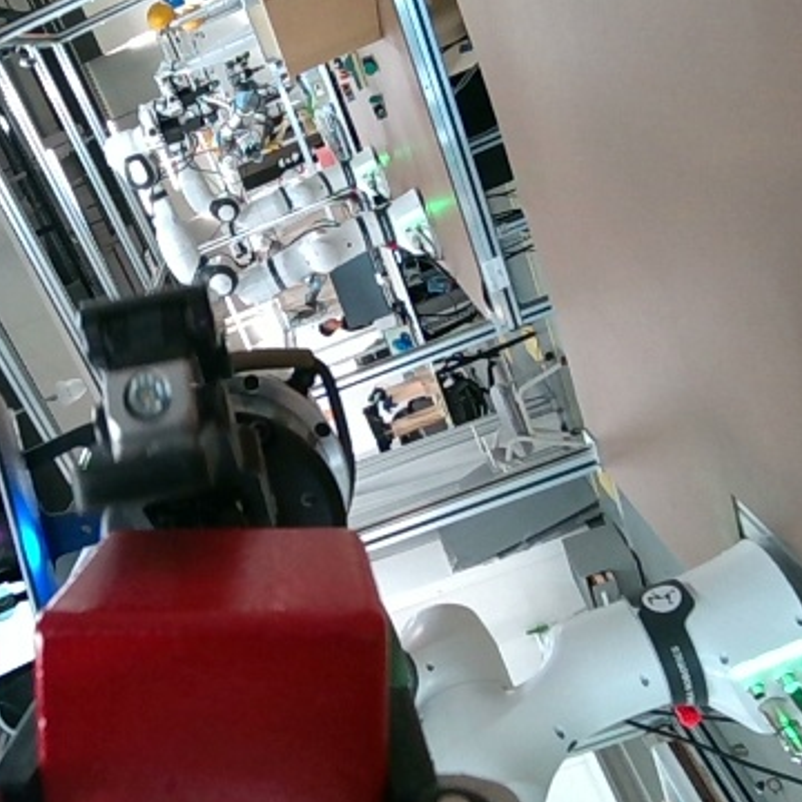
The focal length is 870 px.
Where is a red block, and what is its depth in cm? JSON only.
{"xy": [212, 664], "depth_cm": 12.0}
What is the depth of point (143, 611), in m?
0.12
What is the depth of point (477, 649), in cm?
91.2
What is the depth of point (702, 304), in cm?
80.7
